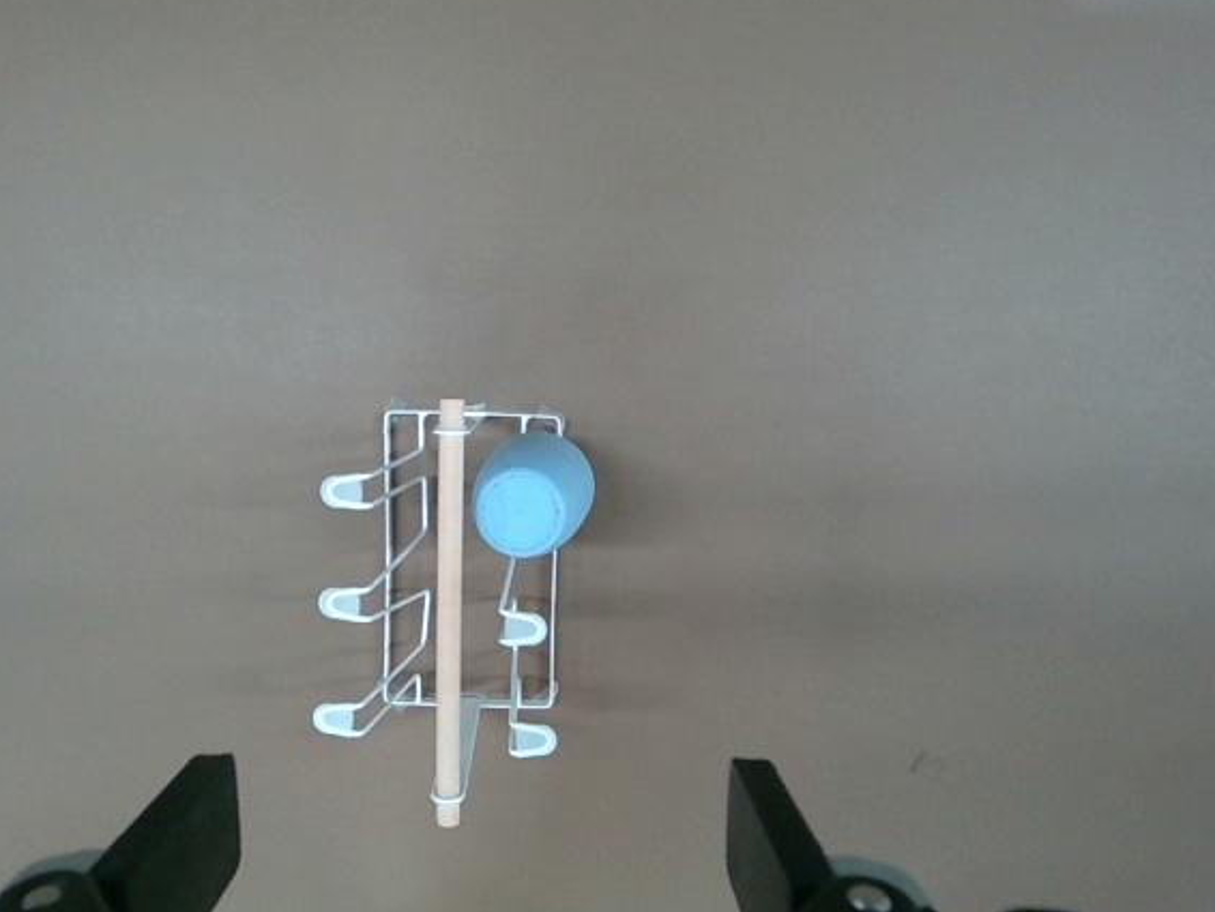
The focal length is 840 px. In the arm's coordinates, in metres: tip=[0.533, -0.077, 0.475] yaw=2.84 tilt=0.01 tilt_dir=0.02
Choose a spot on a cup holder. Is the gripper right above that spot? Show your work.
Cup holder: pixel (449, 614)
Spot straight below the gripper: (522, 552)
Gap right in the image ≈ -0.041 m
Gap up in the image ≈ -0.032 m
Image right, in the arm's axes = (cos(yaw), sin(yaw)) = (cos(2.84), sin(2.84)) = (-0.955, 0.297)
Image up, in the arm's axes = (-sin(yaw), cos(yaw)) = (-0.297, -0.955)
Move = gap right × image right + gap up × image up = -0.041 × (-0.955, 0.297) + (-0.032) × (-0.297, -0.955) = (0.049, 0.018) m
Goal = tip + move = (0.533, -0.077) + (0.049, 0.018) = (0.582, -0.059) m
Length of the move = √(0.049² + 0.018²) = 0.052 m
Lined up (within 0.02 m)? 0.052 ≥ 0.02, so no
